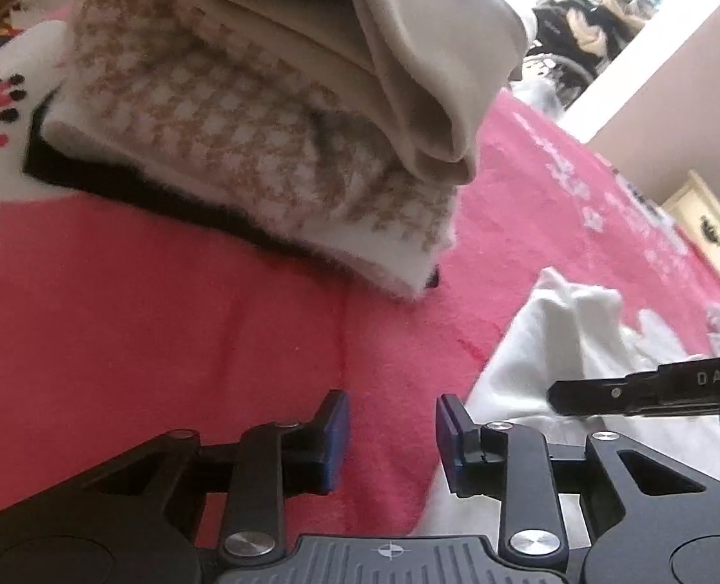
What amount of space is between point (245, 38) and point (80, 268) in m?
0.101

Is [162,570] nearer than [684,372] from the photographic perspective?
Yes

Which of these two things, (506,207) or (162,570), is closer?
(162,570)

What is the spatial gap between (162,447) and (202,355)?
0.245ft

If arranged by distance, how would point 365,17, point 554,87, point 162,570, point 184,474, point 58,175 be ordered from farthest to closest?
point 554,87 > point 58,175 > point 365,17 > point 184,474 > point 162,570

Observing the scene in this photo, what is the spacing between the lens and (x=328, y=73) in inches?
6.05

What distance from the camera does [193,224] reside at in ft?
0.634

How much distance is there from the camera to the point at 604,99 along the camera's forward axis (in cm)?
148.7

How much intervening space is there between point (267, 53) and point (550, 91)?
1.740 metres

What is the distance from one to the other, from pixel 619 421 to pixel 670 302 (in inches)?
12.10

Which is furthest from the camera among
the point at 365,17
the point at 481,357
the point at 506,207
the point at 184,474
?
the point at 506,207

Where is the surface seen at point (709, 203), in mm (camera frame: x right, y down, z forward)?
(1187, -304, 1310)

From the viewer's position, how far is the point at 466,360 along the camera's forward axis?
9.20 inches

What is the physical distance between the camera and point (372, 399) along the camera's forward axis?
7.46 inches

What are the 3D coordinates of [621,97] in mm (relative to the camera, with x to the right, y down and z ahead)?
(900, -681, 1398)

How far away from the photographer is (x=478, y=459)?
9.8cm

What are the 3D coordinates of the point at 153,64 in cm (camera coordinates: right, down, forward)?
(-7.9, -8.5, 15.5)

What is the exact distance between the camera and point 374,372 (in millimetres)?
199

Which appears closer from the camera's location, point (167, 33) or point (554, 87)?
point (167, 33)

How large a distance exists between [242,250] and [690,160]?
1.774m

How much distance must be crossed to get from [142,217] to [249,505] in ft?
0.477

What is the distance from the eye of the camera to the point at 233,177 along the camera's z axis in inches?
6.84

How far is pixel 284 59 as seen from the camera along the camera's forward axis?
0.151m
